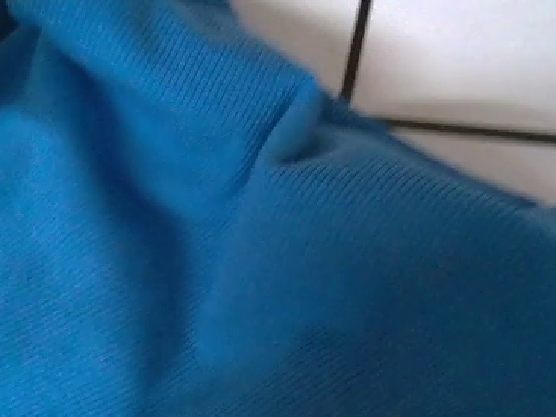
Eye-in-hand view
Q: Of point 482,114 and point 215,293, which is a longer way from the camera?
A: point 482,114
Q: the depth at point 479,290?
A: roughly 12.7 cm
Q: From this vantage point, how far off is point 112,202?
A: roughly 15.8 cm
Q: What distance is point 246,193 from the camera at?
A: roughly 14.0 cm
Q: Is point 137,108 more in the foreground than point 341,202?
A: no
